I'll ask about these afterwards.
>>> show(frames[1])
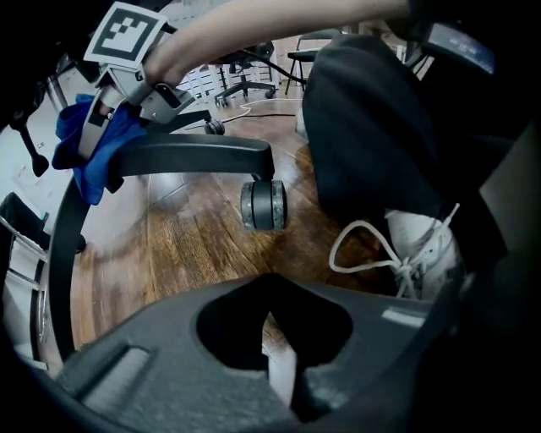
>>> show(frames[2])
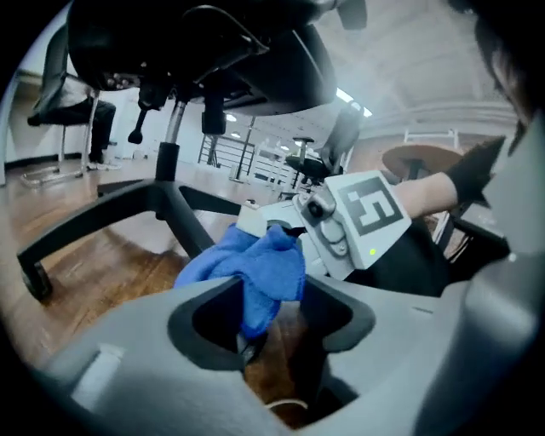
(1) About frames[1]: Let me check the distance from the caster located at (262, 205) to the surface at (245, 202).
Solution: 0.018m
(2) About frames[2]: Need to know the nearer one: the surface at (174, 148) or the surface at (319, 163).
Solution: the surface at (174, 148)
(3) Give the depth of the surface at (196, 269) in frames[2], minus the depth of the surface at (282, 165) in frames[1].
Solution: -0.145m
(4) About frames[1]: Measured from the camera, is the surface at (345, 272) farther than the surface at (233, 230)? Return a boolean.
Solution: false
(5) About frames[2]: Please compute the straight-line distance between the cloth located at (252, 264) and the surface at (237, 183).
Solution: 1.684m
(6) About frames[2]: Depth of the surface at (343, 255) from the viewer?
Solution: 0.130m
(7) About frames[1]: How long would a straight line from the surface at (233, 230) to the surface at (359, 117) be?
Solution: 0.228m
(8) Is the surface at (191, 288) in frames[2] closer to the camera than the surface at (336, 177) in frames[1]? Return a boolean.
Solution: true
